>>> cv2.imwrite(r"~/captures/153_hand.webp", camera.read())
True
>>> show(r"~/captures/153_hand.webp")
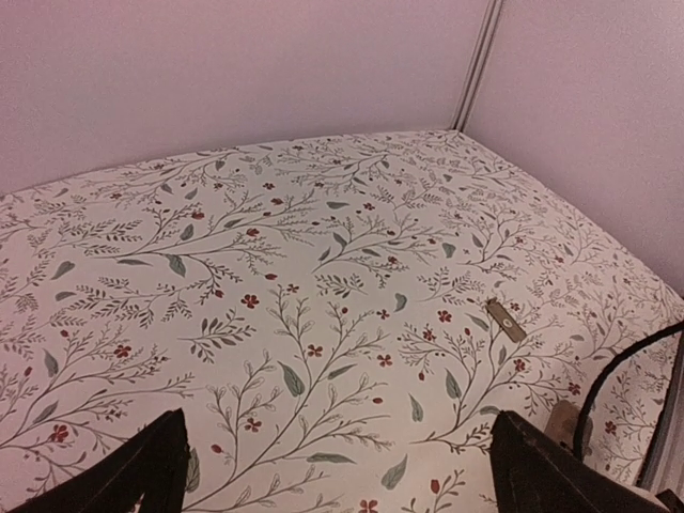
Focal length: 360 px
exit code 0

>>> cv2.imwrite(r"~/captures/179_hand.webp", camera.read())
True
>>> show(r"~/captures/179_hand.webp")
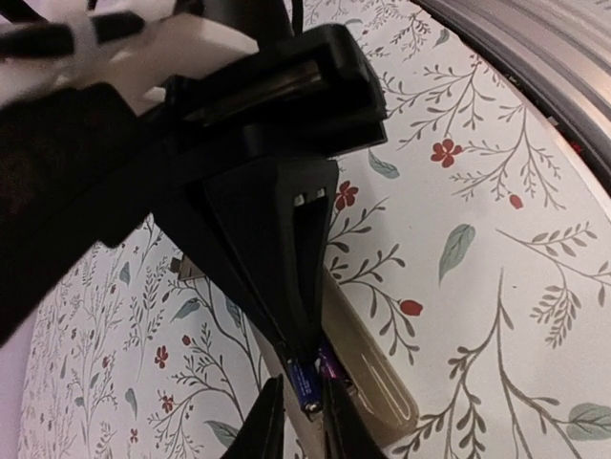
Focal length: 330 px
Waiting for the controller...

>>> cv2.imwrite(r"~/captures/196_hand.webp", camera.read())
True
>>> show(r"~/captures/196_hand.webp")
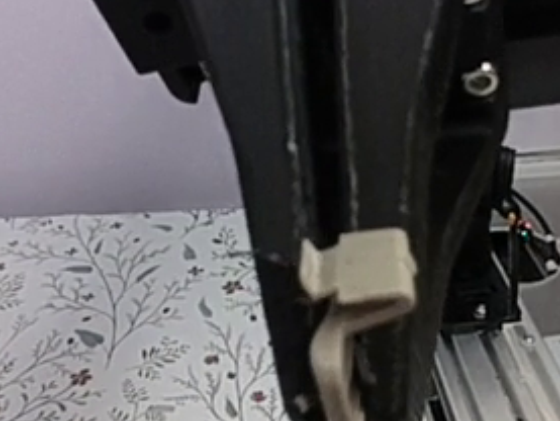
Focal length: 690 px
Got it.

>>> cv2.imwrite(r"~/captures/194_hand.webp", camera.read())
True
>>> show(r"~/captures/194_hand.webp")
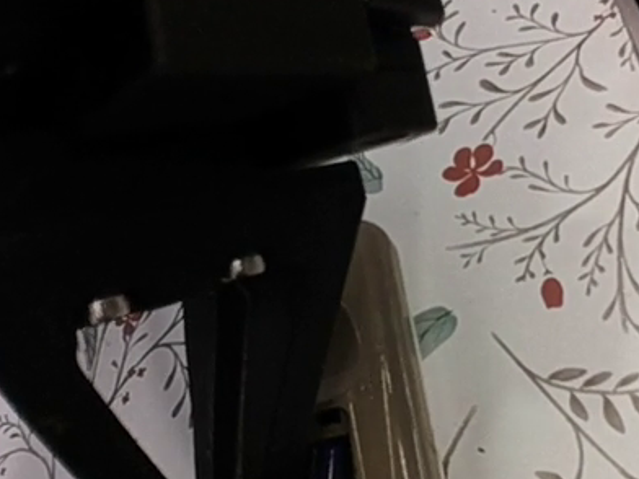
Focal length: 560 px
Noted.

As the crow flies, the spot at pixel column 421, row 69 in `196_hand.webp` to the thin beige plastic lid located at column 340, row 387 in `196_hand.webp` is 3.6 centimeters.
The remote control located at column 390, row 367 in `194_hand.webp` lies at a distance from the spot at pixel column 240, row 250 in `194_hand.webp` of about 5.1 centimeters.
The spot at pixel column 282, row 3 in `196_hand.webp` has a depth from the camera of 8.4 centimeters.
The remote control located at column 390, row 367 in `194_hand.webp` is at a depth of 11.3 centimeters.
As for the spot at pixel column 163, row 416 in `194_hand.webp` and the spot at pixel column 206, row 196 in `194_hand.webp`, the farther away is the spot at pixel column 163, row 416 in `194_hand.webp`.
